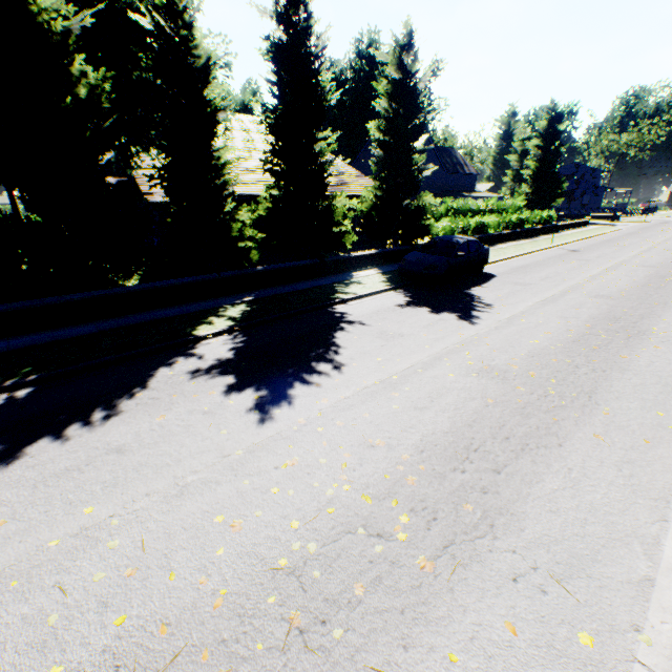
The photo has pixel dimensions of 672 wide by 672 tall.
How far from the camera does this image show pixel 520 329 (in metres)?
8.74

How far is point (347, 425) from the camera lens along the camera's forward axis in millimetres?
5086

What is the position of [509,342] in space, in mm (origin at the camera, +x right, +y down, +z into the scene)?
(4099, 161, 7926)

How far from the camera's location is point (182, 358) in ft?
24.2

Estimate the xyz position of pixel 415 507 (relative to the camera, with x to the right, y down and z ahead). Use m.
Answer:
(0.88, 1.90, 3.72)

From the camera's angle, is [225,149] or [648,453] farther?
[225,149]

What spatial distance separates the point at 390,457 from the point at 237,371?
367cm

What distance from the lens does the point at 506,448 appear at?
4582 millimetres

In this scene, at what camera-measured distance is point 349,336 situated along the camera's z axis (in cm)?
843

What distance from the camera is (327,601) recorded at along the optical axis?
287 cm

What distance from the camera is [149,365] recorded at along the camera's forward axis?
7078 mm

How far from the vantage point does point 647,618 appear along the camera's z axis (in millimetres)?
2729

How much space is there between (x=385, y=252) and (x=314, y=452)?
46.4 ft

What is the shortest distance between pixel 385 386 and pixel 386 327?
10.3 ft

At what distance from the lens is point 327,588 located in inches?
116

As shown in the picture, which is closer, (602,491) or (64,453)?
(602,491)

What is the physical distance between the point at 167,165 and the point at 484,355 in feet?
35.8

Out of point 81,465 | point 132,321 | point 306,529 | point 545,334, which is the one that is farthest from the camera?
point 132,321

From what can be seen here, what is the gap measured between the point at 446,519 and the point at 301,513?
1557 mm

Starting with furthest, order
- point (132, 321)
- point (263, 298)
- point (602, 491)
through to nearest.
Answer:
1. point (263, 298)
2. point (132, 321)
3. point (602, 491)

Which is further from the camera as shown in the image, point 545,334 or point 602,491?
point 545,334

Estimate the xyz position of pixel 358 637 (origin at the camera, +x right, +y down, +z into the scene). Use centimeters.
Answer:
(18, 236, 262)

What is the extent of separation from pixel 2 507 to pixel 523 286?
14875mm
